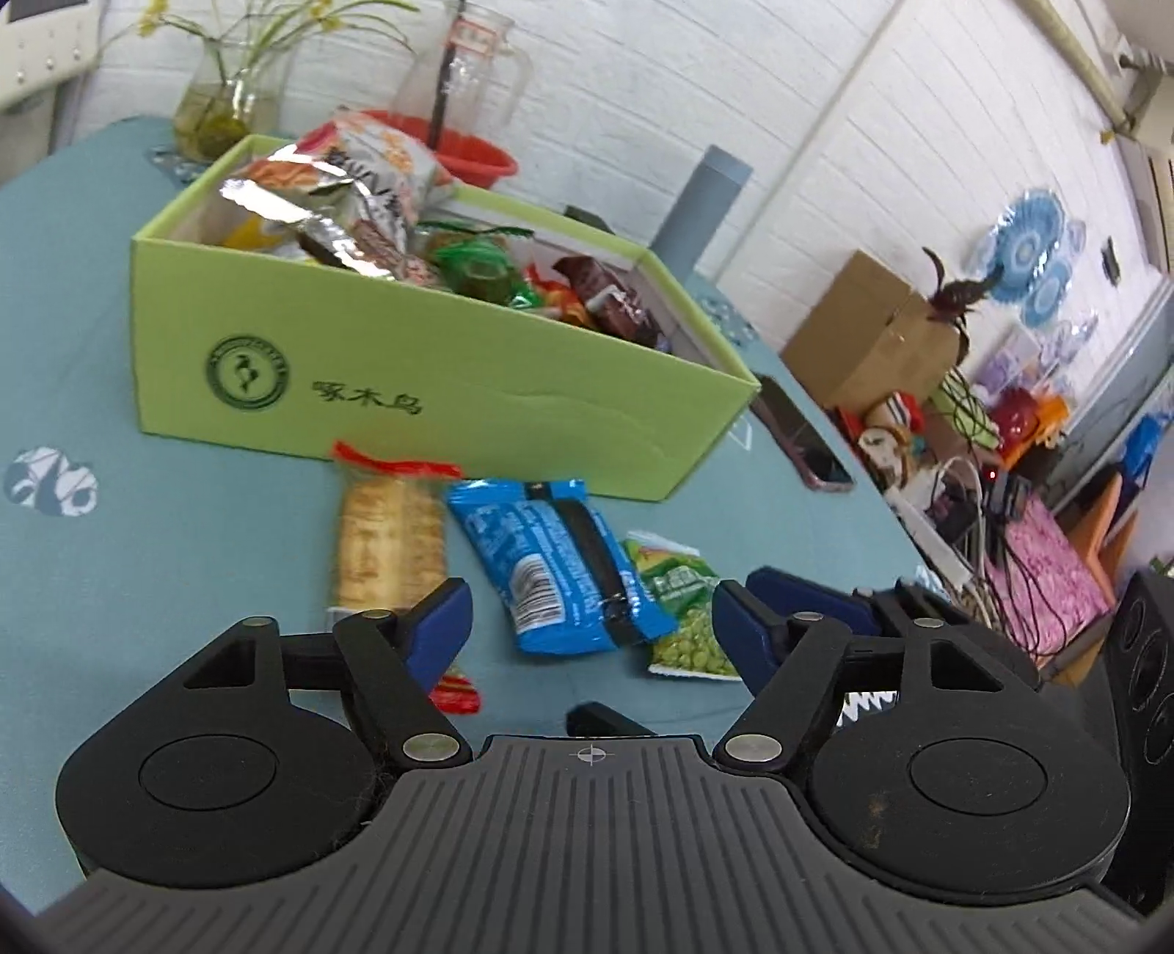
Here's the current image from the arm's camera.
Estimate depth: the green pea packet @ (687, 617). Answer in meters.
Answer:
0.227
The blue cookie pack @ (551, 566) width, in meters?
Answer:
0.054
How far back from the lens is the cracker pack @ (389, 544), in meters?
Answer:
0.183
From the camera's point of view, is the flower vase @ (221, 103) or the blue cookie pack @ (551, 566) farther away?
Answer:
flower vase
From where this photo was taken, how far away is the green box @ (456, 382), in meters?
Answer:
0.212
